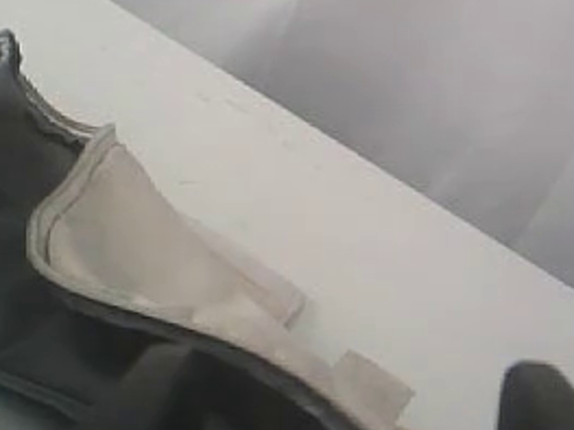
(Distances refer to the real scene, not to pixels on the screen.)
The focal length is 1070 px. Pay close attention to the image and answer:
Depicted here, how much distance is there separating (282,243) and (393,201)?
0.368ft

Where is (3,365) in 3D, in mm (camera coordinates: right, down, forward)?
(-111, 59, 439)

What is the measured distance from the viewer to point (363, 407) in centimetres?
43.6

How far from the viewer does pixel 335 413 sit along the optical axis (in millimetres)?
427

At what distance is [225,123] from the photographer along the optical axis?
759 mm

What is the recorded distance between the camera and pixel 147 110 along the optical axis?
735mm

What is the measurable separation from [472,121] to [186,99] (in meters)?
0.22

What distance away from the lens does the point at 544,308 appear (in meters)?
0.74

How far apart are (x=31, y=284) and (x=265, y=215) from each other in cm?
26.2

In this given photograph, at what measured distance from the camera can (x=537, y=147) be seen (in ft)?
2.61

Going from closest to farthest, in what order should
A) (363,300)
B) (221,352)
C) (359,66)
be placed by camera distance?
(221,352)
(363,300)
(359,66)

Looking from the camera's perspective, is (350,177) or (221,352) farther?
(350,177)

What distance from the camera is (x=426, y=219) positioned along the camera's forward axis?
0.77m

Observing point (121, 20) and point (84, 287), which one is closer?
point (84, 287)

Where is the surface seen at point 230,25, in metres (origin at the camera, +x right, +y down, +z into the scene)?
(-0.045, -0.150, 0.848)

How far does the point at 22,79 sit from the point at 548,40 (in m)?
0.37

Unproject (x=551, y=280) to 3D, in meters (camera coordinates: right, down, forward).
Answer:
(0.190, 0.047, 0.767)

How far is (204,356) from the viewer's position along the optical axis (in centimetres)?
43.6

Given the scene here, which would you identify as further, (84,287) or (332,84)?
(332,84)

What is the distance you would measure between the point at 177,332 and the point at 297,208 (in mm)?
297

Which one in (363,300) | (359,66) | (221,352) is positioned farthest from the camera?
(359,66)

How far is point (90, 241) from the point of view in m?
0.48

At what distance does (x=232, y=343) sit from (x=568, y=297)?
39.7 cm
